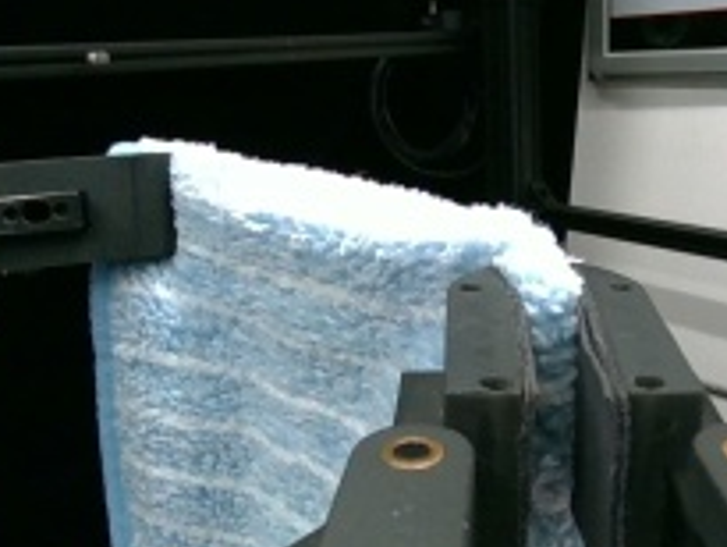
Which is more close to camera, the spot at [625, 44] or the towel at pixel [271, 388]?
The towel at pixel [271, 388]
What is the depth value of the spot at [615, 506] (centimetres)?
Approx. 7.6cm
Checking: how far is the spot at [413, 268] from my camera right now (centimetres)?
Approx. 12.9cm
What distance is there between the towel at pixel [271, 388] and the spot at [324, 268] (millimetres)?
Approx. 38mm
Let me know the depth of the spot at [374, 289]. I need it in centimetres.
Approx. 14.0cm
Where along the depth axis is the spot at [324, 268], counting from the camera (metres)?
Approx. 0.154m
